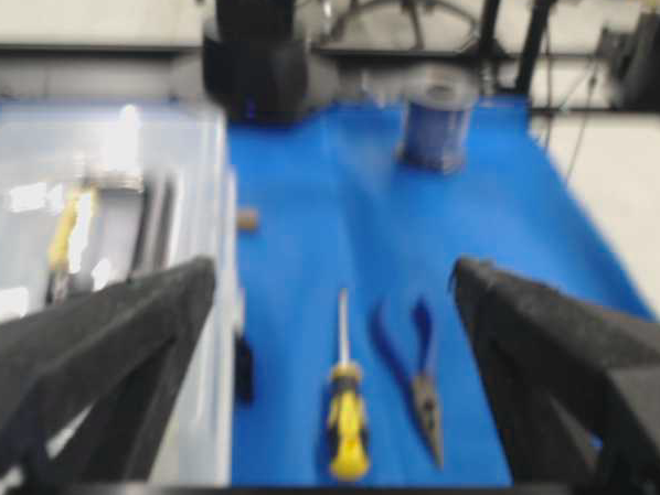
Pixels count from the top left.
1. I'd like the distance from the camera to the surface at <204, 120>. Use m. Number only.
0.50
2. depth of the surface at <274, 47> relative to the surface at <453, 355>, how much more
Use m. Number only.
0.19
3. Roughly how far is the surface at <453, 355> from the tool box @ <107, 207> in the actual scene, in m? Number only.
0.27
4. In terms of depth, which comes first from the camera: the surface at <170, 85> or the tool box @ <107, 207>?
tool box @ <107, 207>
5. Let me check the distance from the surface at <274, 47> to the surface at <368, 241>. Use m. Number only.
0.24
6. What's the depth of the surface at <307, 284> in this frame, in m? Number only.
0.56
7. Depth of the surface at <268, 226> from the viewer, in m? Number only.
0.61
